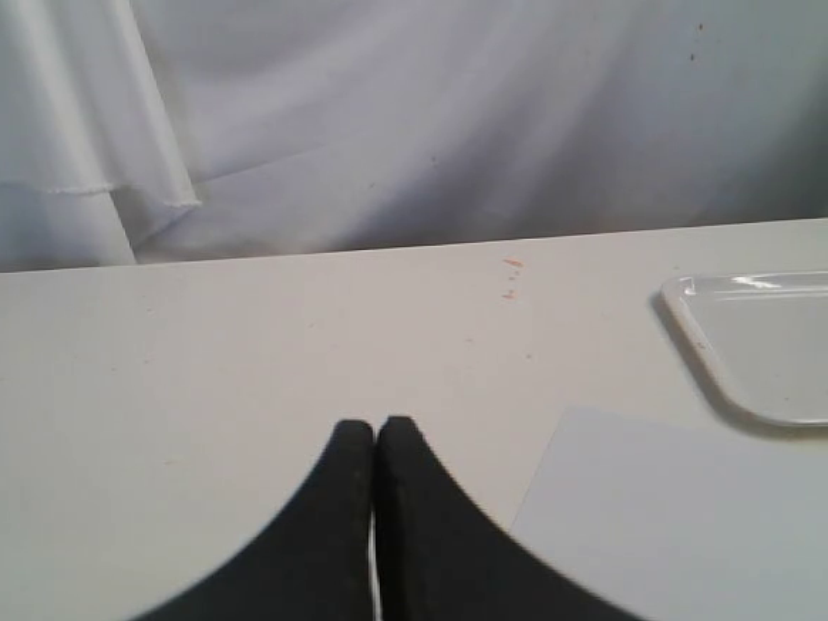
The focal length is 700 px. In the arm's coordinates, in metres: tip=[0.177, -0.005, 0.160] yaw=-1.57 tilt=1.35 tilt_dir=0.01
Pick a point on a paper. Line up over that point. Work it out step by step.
Paper: at (693, 529)
Spot straight below the gripper: below the image
Error right in the image ~ 0.146 m
Error up in the image ~ 0.155 m
Image right, in the arm's axes = (cos(yaw), sin(yaw)) = (cos(-1.57), sin(-1.57)) = (0.001, -1.000)
Image up, in the arm's axes = (-sin(yaw), cos(yaw)) = (1.000, 0.001)
Move = error right * image right + error up * image up = 0.146 * (0.001, -1.000) + 0.155 * (1.000, 0.001) = (0.155, -0.146) m
Target = tip + move = (0.177, -0.005) + (0.155, -0.146) = (0.332, -0.151) m
Distance to move = sqrt(0.155**2 + (-0.146)**2) = 0.213 m
Lined up to begin with (within 0.02 m)? 0.213 >= 0.02, so no
